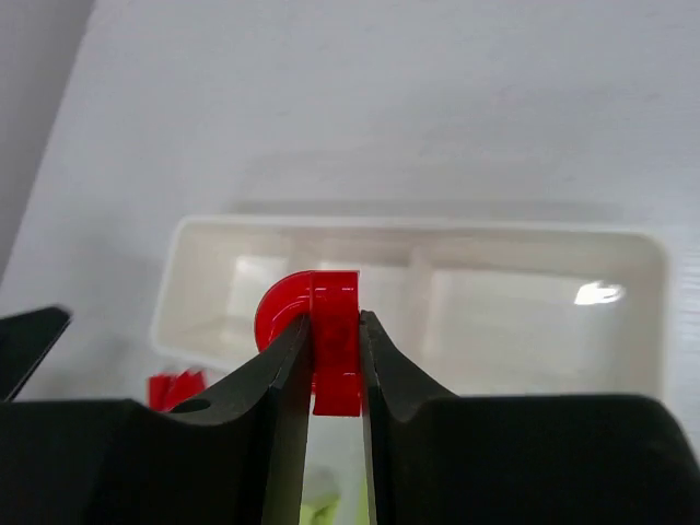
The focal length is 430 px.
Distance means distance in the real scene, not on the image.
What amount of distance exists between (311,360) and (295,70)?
12.30 inches

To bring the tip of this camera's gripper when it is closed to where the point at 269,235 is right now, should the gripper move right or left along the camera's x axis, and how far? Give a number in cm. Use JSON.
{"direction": "left", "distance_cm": 5.0}

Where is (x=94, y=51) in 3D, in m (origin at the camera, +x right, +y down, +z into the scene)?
(-0.336, -0.279, 0.558)

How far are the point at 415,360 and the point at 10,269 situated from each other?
1.774 feet

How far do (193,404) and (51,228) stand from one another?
21.59 inches

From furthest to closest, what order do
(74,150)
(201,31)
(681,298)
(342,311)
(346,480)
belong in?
(74,150)
(201,31)
(346,480)
(681,298)
(342,311)

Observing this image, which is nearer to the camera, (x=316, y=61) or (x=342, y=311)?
(x=342, y=311)

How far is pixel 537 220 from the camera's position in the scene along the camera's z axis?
0.25m

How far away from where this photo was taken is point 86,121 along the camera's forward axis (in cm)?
52.5

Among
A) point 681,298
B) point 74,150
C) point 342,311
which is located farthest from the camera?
point 74,150

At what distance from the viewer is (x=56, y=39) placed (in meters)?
0.61

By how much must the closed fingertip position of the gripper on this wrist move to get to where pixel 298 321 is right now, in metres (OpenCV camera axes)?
(-0.012, -0.002, -0.015)

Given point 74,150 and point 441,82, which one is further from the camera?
point 74,150

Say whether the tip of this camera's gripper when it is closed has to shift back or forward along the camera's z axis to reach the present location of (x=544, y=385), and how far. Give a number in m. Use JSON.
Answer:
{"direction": "forward", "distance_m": 0.081}

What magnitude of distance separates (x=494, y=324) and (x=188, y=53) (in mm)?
419

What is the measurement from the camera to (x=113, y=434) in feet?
0.12

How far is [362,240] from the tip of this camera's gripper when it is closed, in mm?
114

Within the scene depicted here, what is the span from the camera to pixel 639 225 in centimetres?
22.8

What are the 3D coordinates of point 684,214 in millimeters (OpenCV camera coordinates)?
(171, -26, 220)

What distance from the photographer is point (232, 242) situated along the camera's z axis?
0.33 m

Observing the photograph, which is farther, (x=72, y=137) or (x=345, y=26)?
(x=72, y=137)

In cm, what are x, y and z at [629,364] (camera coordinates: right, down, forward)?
(13.7, 4.9, 21.2)

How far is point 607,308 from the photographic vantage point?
224mm

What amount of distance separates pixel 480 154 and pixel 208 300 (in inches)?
8.77

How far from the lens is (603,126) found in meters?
0.25

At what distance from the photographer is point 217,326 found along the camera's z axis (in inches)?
13.36

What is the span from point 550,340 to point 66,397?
44.6cm
